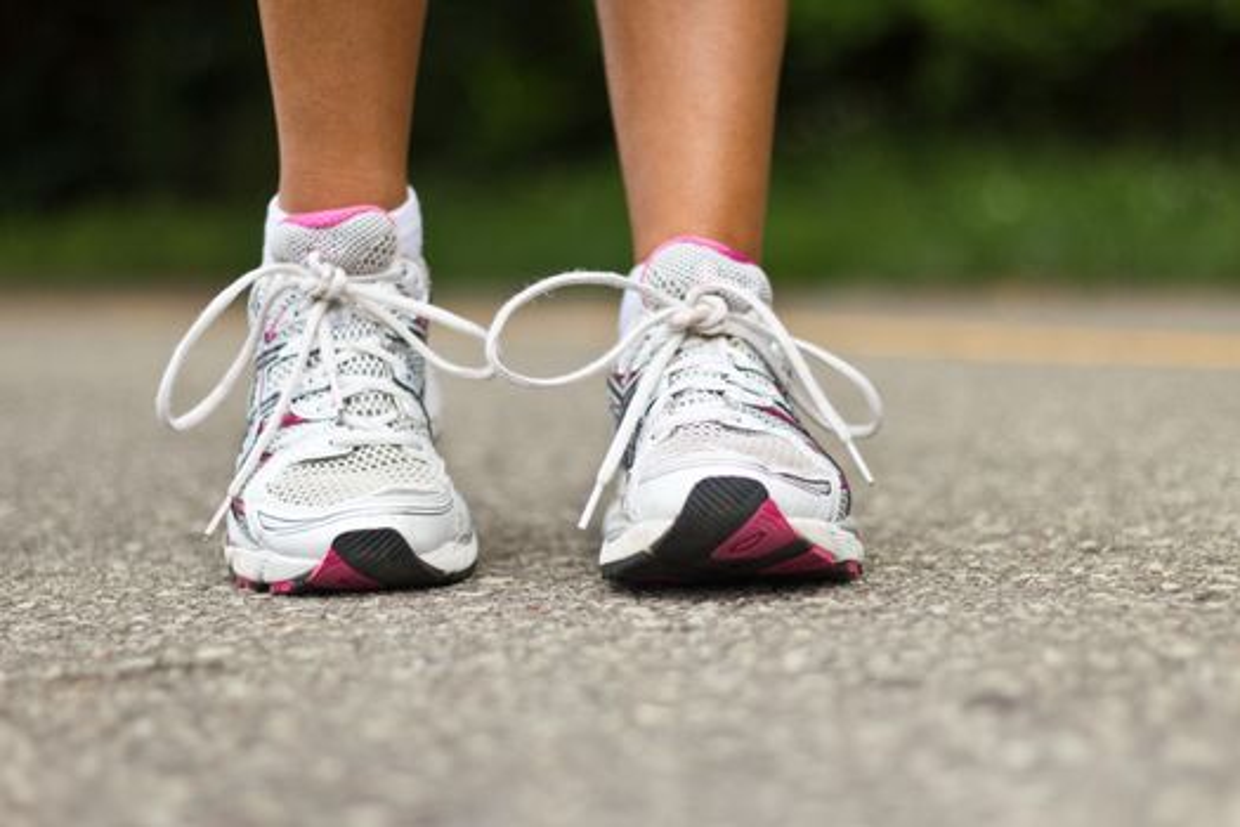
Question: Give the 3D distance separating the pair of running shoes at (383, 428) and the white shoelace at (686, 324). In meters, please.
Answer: 0.136 meters

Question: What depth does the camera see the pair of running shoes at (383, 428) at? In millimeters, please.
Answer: 1276 millimeters

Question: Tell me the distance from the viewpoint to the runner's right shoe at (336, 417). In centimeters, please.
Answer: 127.7 centimeters

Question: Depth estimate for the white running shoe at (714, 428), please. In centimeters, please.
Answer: 122.6 centimeters

